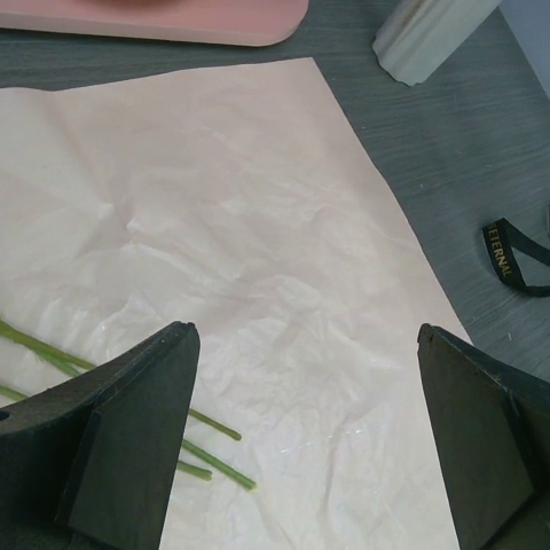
Query: remaining end effector advance to the paper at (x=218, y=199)? (in millimetres)
Result: 210 millimeters
Query: Tell me which way, left or right, the TCP should go for the paper.
Result: left
Query: fingertips—the stem at (x=195, y=449) distance? (in millimetres)
Result: 200 millimeters
